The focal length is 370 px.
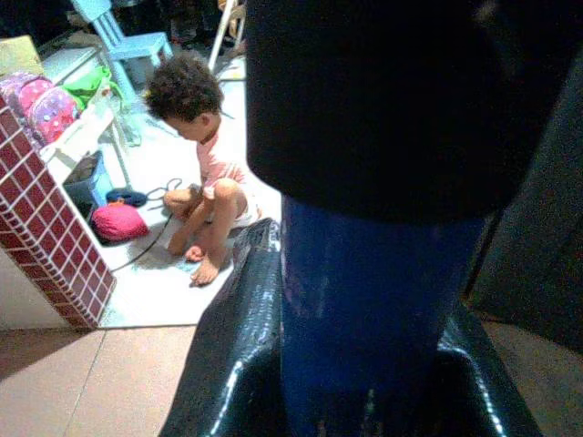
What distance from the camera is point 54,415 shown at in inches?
34.49

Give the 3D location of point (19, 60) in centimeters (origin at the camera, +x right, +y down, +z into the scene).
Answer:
(-80.6, -45.1, 110.3)

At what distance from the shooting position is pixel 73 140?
3.512 feet

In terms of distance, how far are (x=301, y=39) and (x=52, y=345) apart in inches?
48.72

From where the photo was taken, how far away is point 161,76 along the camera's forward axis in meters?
0.934

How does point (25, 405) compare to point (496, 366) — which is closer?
point (496, 366)

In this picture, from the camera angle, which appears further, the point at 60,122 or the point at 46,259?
the point at 60,122

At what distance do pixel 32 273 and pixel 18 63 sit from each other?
0.652 metres

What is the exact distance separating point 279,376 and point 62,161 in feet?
3.826

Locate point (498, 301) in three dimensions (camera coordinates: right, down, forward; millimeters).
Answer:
(518, 223, 926)

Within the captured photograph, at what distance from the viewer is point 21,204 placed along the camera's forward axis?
80.4 cm

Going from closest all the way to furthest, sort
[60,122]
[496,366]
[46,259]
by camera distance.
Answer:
1. [496,366]
2. [46,259]
3. [60,122]

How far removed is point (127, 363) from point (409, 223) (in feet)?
3.565

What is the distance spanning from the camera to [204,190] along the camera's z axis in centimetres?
110.2

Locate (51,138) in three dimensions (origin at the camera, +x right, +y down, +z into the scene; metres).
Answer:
(-0.651, -0.200, 1.004)

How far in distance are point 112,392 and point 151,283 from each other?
332 millimetres

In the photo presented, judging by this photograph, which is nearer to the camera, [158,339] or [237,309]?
[237,309]

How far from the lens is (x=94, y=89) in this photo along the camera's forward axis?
1.175m

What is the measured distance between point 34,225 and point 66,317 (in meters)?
0.306

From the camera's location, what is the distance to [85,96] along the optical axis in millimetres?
1172

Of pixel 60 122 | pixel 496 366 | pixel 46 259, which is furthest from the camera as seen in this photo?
pixel 60 122

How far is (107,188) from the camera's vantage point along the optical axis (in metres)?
1.444

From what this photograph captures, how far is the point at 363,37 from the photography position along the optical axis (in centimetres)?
3.9
